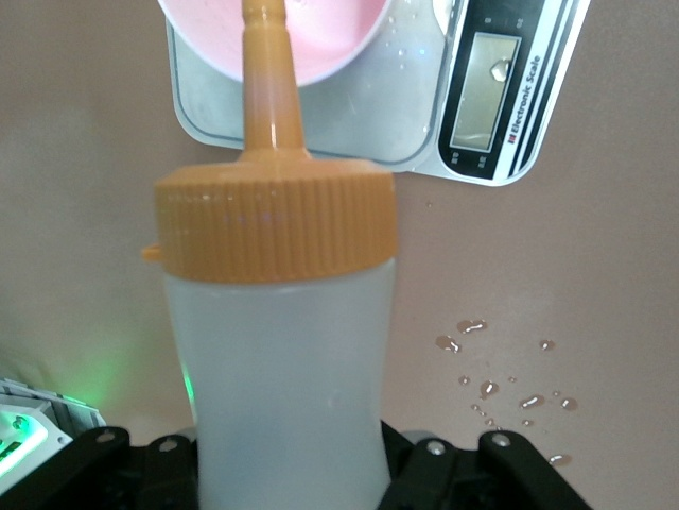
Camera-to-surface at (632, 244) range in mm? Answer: 242 mm
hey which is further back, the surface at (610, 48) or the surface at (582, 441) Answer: The surface at (582, 441)
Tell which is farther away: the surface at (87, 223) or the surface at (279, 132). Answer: The surface at (87, 223)
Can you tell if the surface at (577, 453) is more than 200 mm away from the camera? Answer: Yes
